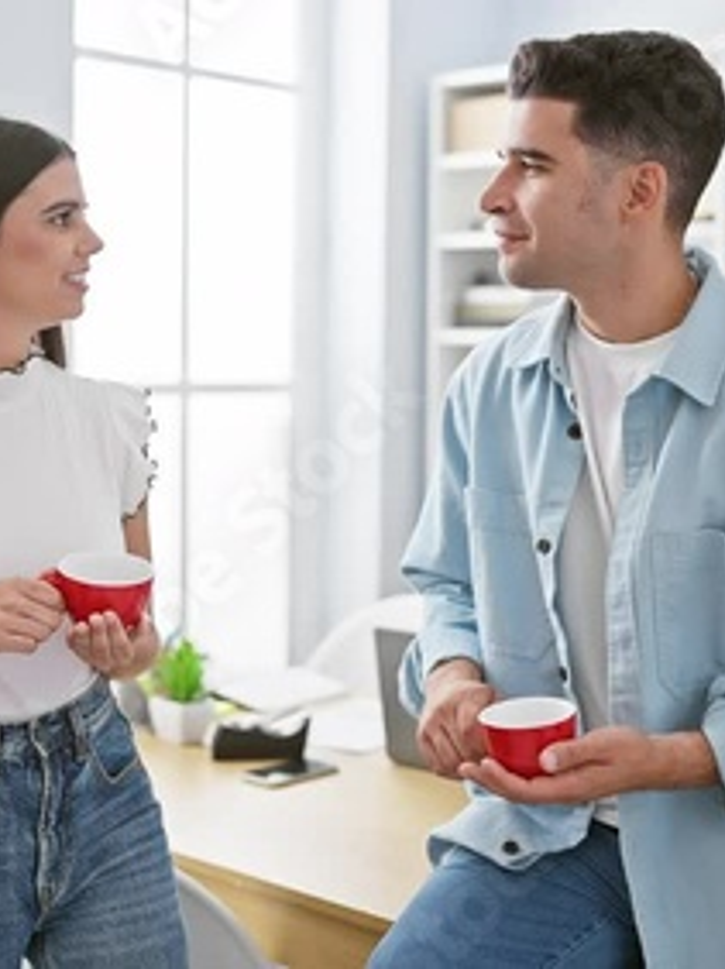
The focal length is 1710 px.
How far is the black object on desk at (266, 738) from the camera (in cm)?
253.5
